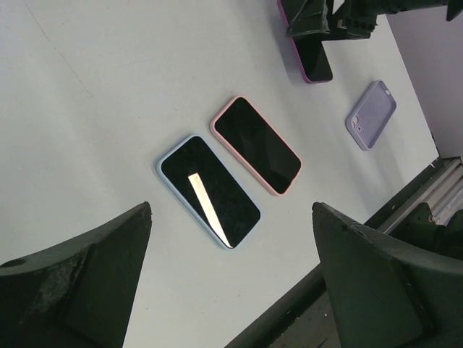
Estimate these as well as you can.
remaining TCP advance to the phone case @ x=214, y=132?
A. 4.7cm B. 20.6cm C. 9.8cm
B
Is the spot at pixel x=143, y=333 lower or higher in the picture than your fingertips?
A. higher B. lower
B
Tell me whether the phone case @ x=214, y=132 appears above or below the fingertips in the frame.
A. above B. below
A
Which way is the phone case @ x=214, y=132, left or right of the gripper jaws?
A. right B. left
B
